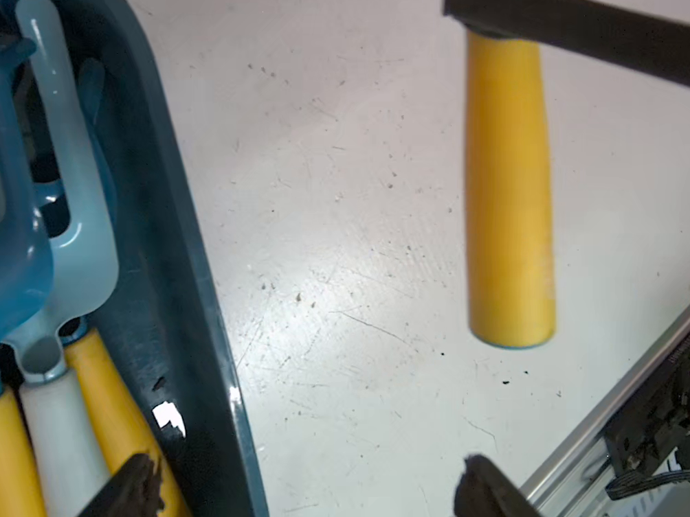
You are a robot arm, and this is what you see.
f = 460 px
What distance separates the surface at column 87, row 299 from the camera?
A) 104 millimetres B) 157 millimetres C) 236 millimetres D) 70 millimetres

B

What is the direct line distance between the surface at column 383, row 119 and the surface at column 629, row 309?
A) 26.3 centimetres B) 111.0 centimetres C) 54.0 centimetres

A

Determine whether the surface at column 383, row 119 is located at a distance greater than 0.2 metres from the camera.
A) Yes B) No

A

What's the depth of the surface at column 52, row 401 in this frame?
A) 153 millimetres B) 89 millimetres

A

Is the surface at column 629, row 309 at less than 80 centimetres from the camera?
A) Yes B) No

A

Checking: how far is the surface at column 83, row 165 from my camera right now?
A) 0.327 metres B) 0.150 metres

B

